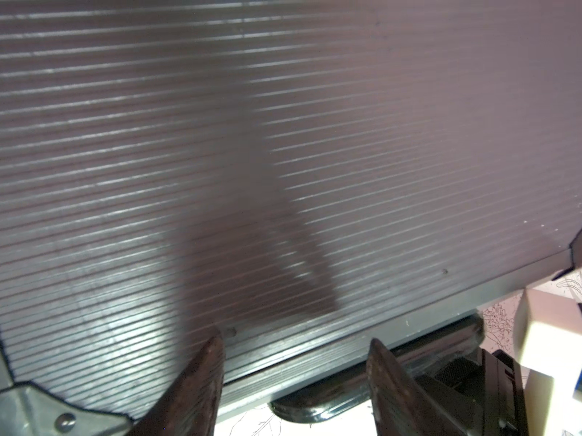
the spot at pixel (142, 411) camera distance: 10.2 centimeters
the spot at pixel (171, 42) camera distance: 7.5 centimeters
the spot at pixel (330, 166) camera distance: 9.6 centimeters
the spot at pixel (423, 261) camera distance: 12.2 centimeters
